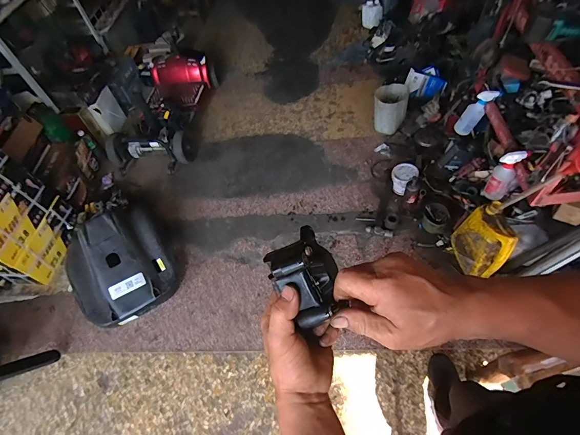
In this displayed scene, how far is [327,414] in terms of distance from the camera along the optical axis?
12.77 inches

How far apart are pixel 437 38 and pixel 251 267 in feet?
5.53

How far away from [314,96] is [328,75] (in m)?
0.23

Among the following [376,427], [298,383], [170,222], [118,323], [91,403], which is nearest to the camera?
[298,383]

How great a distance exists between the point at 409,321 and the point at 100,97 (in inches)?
86.34

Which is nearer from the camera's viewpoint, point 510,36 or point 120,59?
point 510,36

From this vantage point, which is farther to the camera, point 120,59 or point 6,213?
point 120,59

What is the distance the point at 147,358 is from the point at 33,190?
89.6cm

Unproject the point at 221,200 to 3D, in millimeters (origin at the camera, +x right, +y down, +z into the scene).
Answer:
(-358, -87, 1718)

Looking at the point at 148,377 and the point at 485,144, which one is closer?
the point at 148,377

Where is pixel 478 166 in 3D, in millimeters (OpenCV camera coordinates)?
(827, -222, 1452)

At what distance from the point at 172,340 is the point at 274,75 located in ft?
5.80

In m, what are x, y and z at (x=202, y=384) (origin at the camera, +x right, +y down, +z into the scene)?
(-0.333, 0.632, 1.254)

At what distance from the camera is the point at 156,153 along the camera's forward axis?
1.89 meters

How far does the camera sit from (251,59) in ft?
8.01

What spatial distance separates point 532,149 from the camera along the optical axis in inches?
43.06

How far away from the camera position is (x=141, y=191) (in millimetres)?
1778

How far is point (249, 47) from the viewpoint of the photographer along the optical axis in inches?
100.59

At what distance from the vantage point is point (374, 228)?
1.48m

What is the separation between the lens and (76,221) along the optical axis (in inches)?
64.70

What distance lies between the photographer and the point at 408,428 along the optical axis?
1.09 metres

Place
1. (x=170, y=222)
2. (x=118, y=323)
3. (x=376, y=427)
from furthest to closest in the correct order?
(x=170, y=222)
(x=118, y=323)
(x=376, y=427)

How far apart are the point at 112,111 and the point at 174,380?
1.63m
